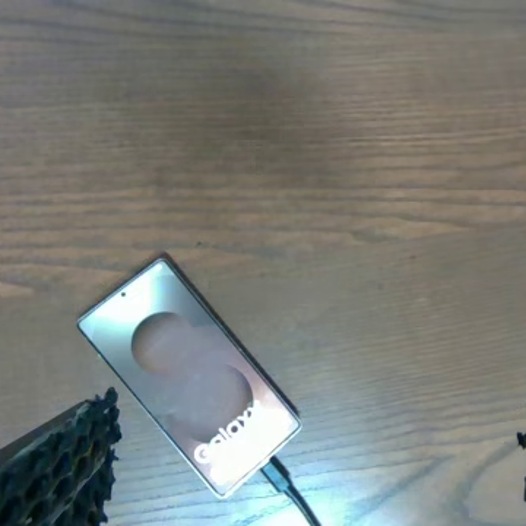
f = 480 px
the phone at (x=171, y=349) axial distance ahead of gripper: 20.8cm
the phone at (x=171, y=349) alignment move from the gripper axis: left 11.6cm / down 13.4cm
